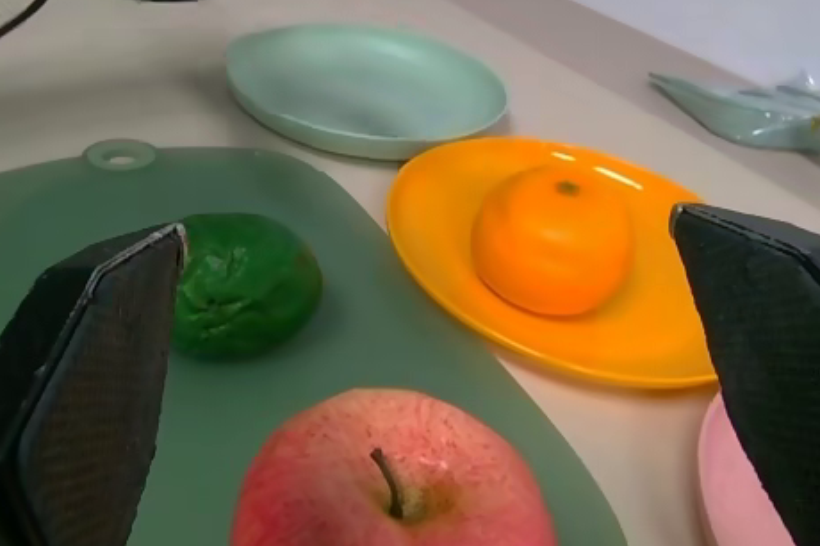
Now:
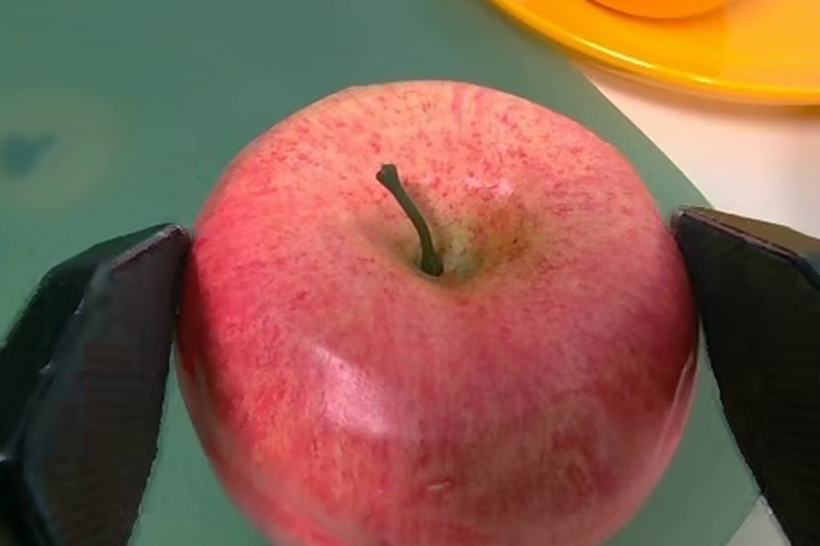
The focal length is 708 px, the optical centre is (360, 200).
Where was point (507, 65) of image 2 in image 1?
[438, 342]
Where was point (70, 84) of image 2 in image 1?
hidden
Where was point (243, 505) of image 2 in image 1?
out of view
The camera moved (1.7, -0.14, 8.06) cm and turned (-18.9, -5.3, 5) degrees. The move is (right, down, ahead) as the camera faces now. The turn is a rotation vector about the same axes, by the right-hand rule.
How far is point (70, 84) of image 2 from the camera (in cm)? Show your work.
In image 1: hidden, so can't triangulate
Depth by eye ≈ 21.3 cm
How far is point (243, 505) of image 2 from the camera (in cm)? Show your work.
In image 1: out of view, so can't triangulate
Depth by eye ≈ 8.6 cm
